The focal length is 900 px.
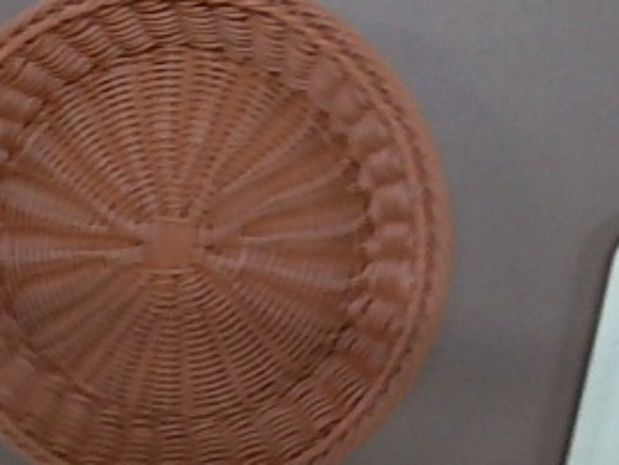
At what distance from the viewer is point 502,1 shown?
1.721 feet

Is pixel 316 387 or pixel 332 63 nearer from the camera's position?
pixel 332 63

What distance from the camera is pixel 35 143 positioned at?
51.2 cm

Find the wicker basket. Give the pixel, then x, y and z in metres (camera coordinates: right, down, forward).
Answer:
(182, 233), at (-0.074, 0.001, 0.518)

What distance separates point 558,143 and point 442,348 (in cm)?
13.0

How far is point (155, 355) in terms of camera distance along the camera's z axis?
526 mm

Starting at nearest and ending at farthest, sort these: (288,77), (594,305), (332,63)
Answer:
1. (332,63)
2. (288,77)
3. (594,305)

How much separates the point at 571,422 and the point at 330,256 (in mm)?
175

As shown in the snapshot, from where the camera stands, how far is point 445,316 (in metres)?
0.54

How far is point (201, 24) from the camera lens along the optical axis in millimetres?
487

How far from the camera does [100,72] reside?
50.9 centimetres

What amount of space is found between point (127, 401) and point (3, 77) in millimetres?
203

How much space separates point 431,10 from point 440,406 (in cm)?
22.6

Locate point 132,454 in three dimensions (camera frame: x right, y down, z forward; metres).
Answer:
(-0.104, 0.132, 0.512)

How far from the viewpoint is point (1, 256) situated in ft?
1.70

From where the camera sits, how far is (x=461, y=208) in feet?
1.75

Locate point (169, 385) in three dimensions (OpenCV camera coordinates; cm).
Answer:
(-8.5, 9.3, 52.9)
